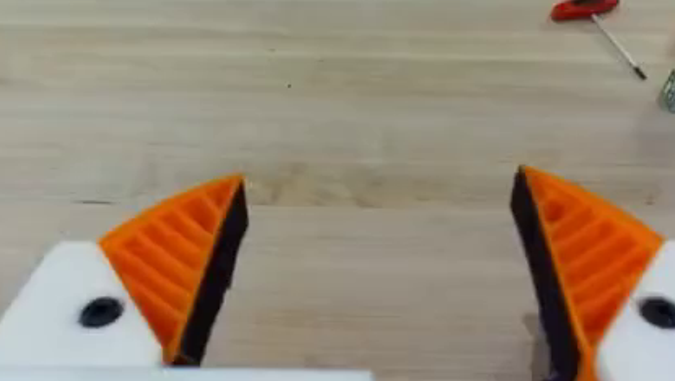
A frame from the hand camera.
- Who's closer to the camera, the spot at (342,275) or the spot at (4,35)?
A) the spot at (4,35)
B) the spot at (342,275)
- B)
- Estimate the camera's range to the spot at (173,62).
A) 4053 millimeters
B) 1141 millimeters
C) 605 millimeters
D) 2151 millimeters
- C)
- Not the pixel distance, the real one: how far is the spot at (173,62) from the spot at (342,275)?
A) 140 millimeters
B) 300 millimeters
C) 205 millimeters
D) 96 millimeters
- B)
- How far away does the spot at (363,258) sit from the point where this was shot?
A) 463 millimeters
B) 897 millimeters
C) 1740 millimeters
- A)
- Depth to the spot at (332,225), please.
A) 481 millimeters
B) 1024 millimeters
- A)
